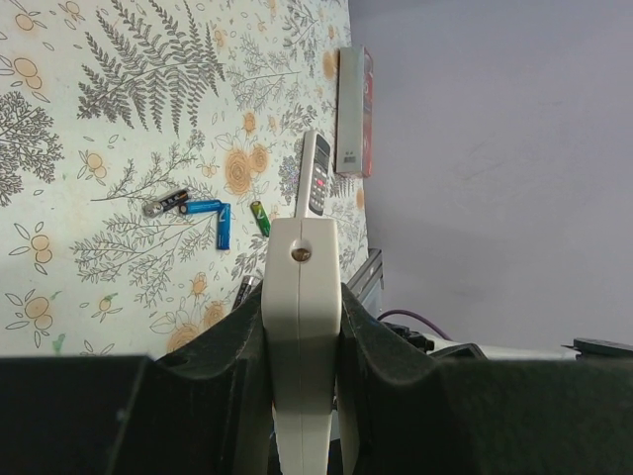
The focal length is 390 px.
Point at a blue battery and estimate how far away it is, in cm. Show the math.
Location: (223, 239)
Edge pixels: (223, 204), (223, 249)
Size in pixels = 249 - 204 = 45 px
Actual size ~ 4.1 cm
Distance = focal length * actual size / size in pixels = 390 * 4.1 / 45 = 35.5 cm
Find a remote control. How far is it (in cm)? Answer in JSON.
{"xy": [315, 162], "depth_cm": 49.8}
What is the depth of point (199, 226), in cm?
33.5
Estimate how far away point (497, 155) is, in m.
0.652
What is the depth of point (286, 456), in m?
0.153
